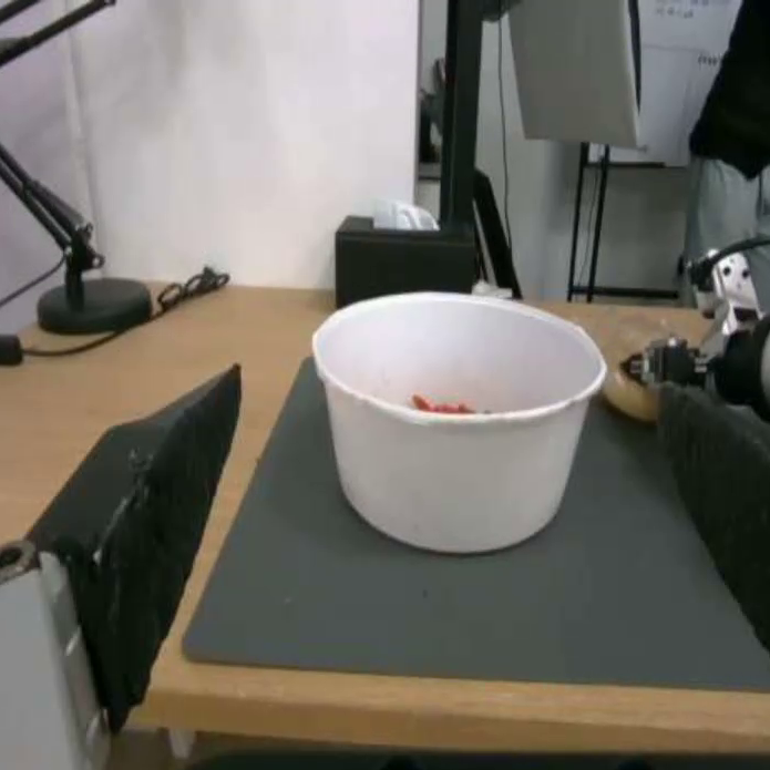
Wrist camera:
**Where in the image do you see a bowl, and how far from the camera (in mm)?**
(457, 432), 334 mm

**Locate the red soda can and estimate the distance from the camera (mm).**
red soda can not found

